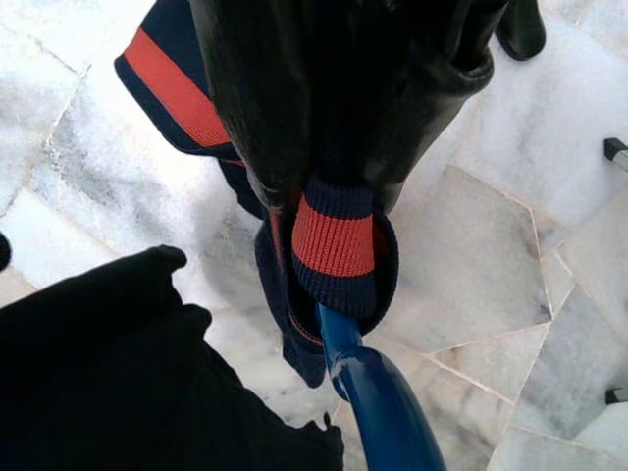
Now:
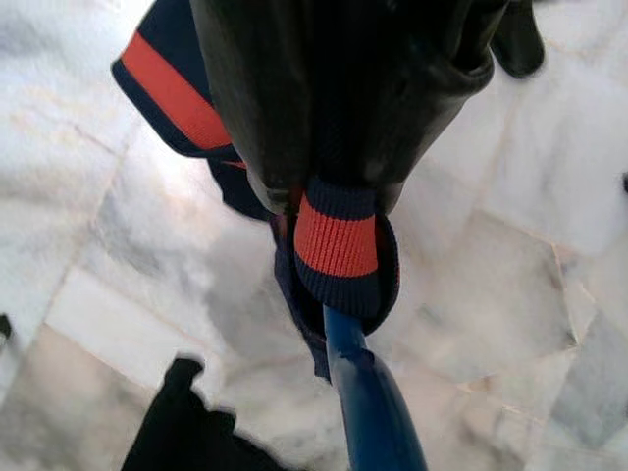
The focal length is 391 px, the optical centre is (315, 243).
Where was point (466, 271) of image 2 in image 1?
[438, 229]
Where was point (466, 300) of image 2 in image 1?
[436, 261]
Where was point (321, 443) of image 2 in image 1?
[275, 406]
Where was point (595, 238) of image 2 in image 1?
[573, 206]
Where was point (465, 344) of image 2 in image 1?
[434, 309]
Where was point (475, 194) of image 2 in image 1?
[450, 148]
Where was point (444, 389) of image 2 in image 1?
[410, 356]
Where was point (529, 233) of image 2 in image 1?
[505, 194]
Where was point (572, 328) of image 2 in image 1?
[548, 301]
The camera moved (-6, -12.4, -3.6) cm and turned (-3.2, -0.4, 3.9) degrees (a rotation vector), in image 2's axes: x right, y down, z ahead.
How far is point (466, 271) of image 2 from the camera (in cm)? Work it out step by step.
Match in image 1: (438, 229)
Lens distortion: small
Without the rotation = (438, 229) rotated by (3.2, 0.4, -3.9) degrees = (440, 199)
Disparity in y = 199 - 271 = -72 px
Pixels from centre = 199 - 243 = -44 px
Depth = (focal length · move down - pixels from centre · move ahead) / disparity = (391 · (-12.4) - (-44) · (-3.6)) / (-72) = (-4848.4 - 158.4) / (-72) = -5006.8 / (-72) = 69.5 cm
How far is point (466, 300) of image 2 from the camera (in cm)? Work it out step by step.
Match in image 1: (436, 261)
Lens distortion: small
Without the rotation = (436, 261) rotated by (3.2, 0.4, -3.9) degrees = (439, 231)
Disparity in y = 231 - 300 = -69 px
Pixels from centre = 231 - 243 = -12 px
Depth = (focal length · move down - pixels from centre · move ahead) / disparity = (391 · (-12.4) - (-12) · (-3.6)) / (-69) = (-4848.4 - 43.2) / (-69) = -4891.6 / (-69) = 70.9 cm
